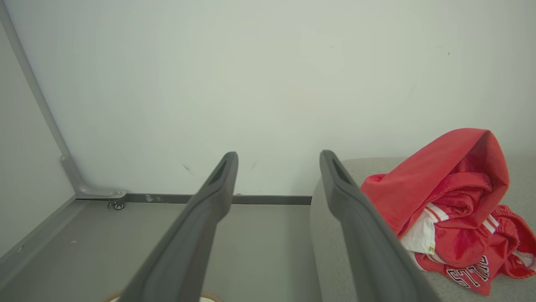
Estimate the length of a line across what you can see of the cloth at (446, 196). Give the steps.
True size ≈ 18.1 cm
Edges: (420, 149), (492, 278)
Apparent size = √((492 - 420)² + (278 - 149)²) = 148 px
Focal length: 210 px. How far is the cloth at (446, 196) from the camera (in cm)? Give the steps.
Distance from the camera = focal length · true size / apparent size = 210 · 18.1 / 148 = 25.7 cm
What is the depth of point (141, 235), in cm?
80.2
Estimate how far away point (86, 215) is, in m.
0.891
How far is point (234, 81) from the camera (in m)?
0.674
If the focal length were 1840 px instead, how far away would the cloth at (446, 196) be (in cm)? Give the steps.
Distance from the camera = focal length · true size / apparent size = 1840 · 18.1 / 148 = 225.0 cm
